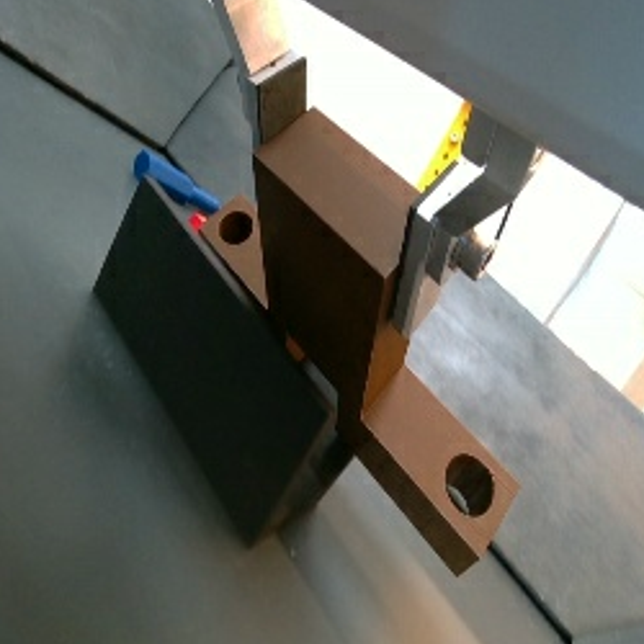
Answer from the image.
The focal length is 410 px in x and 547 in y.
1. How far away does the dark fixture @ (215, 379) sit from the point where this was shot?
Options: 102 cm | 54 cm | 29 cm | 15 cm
15 cm
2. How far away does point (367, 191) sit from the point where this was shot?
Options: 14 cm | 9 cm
14 cm
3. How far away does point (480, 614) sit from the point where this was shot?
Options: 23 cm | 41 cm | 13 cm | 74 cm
23 cm
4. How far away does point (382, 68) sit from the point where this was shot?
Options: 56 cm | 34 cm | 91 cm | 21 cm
91 cm
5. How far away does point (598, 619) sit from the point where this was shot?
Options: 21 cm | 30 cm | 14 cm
30 cm
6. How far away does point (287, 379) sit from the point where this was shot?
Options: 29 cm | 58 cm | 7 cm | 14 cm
14 cm
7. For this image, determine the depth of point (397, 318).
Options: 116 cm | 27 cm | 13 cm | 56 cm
13 cm
